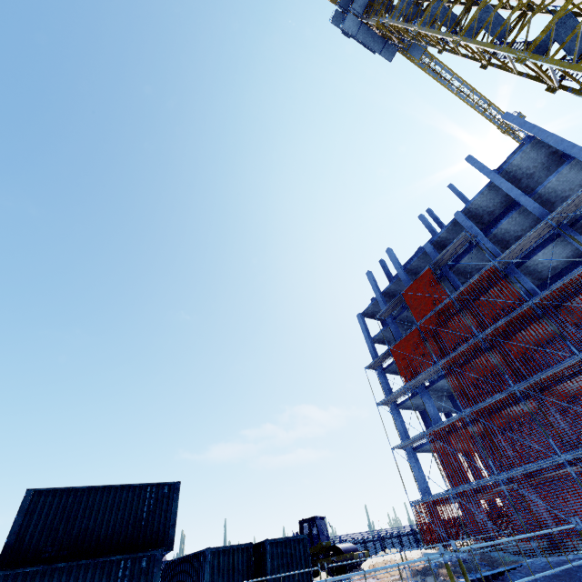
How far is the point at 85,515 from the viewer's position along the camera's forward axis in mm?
12305

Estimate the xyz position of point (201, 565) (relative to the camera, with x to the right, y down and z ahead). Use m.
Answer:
(-4.21, 12.89, 13.68)

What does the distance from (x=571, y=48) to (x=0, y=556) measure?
96.0ft

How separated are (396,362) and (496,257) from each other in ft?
40.3

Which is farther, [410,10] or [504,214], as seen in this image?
[504,214]

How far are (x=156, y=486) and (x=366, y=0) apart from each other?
3748cm

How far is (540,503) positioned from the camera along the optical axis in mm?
16344

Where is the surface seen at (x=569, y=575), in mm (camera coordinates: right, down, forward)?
(12077, 12314, 12609)

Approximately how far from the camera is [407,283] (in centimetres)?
3127

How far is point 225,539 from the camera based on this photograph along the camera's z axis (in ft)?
208

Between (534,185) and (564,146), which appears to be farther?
(534,185)

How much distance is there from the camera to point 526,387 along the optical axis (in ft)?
62.3

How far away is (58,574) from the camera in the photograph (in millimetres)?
10109

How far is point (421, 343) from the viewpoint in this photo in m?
25.7

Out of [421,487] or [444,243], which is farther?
[444,243]

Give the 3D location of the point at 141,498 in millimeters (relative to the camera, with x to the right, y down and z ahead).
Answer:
(-6888, 9567, 13398)

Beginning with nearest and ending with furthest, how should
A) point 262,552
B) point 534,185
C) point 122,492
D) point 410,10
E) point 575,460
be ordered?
point 122,492, point 262,552, point 575,460, point 410,10, point 534,185

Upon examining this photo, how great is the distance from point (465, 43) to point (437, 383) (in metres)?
24.0

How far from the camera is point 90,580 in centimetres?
1033

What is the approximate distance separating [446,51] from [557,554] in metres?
30.2

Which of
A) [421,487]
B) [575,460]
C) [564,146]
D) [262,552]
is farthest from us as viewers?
[421,487]

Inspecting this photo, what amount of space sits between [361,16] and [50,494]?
38.2m

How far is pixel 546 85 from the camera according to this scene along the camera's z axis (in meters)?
12.7
